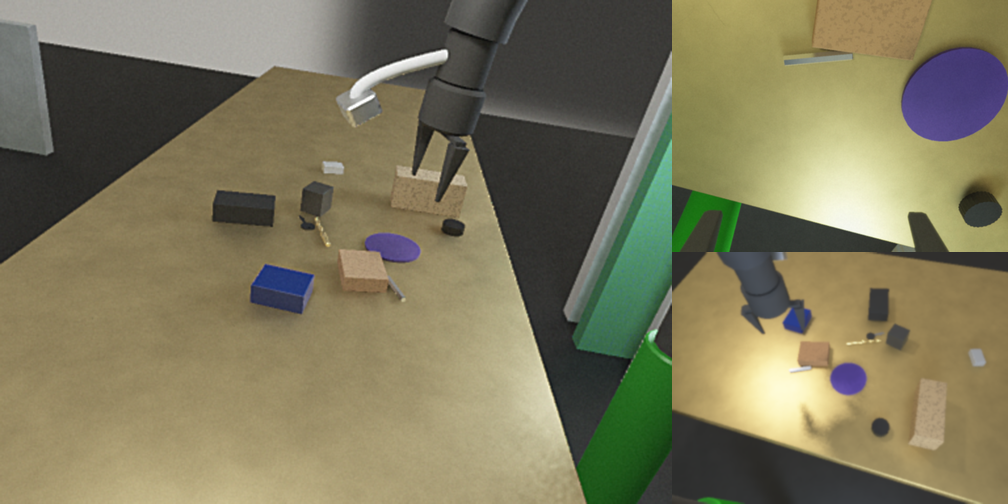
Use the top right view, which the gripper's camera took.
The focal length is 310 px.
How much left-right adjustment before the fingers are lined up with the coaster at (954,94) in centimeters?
right: 12.1 centimeters

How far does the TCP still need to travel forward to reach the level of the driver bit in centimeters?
roughly 15.3 centimeters

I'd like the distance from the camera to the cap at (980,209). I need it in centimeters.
roughly 33.1 centimeters

